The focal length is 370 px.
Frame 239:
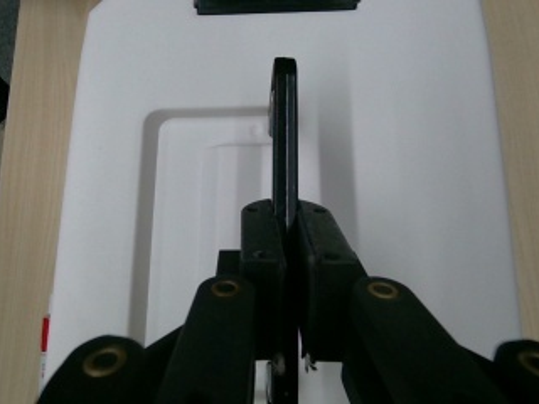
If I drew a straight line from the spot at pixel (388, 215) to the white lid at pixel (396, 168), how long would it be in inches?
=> I get 0.8 inches.
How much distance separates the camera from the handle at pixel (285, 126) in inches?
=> 4.2 inches or so.
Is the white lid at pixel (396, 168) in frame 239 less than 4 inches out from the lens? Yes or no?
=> No.
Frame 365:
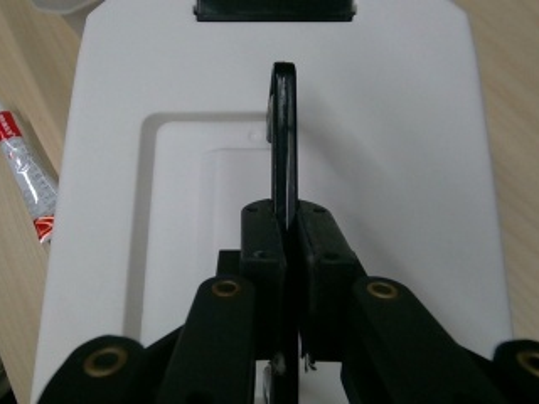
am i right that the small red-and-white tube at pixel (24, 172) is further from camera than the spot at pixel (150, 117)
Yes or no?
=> Yes.
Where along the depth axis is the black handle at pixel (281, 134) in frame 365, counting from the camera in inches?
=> 3.9 inches from the camera.
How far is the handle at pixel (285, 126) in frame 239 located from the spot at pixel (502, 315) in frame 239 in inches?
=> Just about 3.8 inches.
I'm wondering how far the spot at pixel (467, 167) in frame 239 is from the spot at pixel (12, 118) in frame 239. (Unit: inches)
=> That's roughly 14.7 inches.
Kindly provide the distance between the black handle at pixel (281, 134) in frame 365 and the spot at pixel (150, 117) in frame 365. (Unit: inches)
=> I'd say 3.4 inches.
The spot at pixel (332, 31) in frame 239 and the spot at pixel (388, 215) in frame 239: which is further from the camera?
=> I'd go with the spot at pixel (332, 31) in frame 239.
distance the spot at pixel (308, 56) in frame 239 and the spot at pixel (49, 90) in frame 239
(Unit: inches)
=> I'd say 11.1 inches.
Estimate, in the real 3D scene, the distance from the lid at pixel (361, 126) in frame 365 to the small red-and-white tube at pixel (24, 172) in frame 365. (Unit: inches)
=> About 10.1 inches, straight-line.
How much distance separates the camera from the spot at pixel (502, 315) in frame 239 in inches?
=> Approximately 5.0 inches.
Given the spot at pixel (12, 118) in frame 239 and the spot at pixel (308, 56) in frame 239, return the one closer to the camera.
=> I'd say the spot at pixel (308, 56) in frame 239.
